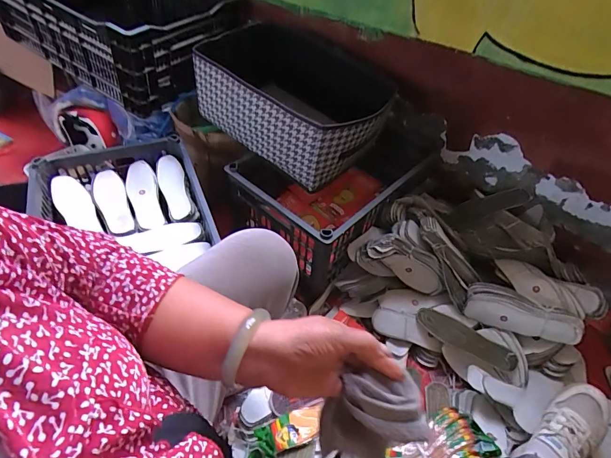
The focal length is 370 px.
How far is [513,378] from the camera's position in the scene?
0.824 metres

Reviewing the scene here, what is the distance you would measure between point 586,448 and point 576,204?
57.5cm

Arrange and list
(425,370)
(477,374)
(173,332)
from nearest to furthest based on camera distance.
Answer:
(173,332) < (477,374) < (425,370)

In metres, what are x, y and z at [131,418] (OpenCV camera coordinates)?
(-0.112, 0.122, 0.239)

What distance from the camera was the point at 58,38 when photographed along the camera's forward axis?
3.540ft

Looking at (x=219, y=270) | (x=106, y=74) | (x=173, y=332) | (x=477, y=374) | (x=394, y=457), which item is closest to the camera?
(x=173, y=332)

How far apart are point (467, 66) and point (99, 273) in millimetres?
904

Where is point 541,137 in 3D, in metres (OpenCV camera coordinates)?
(0.578, -0.226, 0.908)

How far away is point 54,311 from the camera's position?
25.3cm

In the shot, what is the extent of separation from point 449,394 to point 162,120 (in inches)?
42.57

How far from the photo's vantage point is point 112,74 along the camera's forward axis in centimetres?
102.4

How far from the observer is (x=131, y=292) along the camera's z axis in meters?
0.342

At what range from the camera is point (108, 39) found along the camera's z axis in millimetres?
943

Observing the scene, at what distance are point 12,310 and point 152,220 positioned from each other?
68.3 cm

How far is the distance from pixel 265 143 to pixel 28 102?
4.002 feet

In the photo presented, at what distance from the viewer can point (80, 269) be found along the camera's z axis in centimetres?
32.1

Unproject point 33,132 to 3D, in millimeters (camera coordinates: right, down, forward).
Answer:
(-1060, -377, 1440)

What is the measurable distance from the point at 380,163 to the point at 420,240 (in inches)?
13.31

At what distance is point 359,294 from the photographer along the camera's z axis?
0.924 m

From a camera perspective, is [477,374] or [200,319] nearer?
[200,319]

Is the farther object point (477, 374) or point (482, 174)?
point (482, 174)

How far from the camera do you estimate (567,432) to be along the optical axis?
682 millimetres

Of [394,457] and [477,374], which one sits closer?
[394,457]
